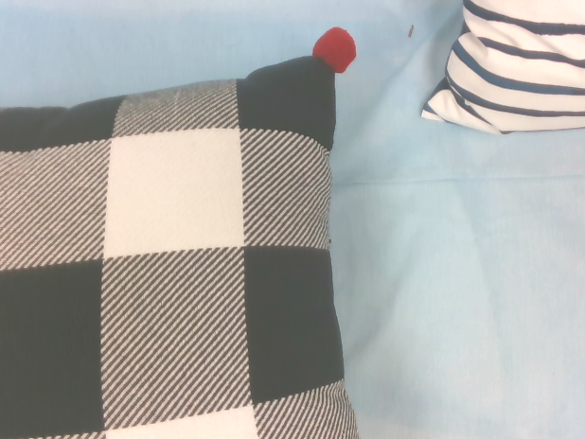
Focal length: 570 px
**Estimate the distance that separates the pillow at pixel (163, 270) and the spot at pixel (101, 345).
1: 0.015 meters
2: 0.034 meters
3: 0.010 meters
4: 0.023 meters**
2

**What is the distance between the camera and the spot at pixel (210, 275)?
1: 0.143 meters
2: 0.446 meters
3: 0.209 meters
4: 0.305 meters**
3

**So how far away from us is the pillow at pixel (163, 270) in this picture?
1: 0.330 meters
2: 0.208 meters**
2

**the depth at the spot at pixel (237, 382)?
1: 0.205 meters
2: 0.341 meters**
1

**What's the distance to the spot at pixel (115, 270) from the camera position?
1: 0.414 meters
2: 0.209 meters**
2

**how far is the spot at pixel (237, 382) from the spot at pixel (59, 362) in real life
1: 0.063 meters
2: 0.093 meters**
1

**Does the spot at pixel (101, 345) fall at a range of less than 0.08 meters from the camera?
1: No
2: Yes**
1

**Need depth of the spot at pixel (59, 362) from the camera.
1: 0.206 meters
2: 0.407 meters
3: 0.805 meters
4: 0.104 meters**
1

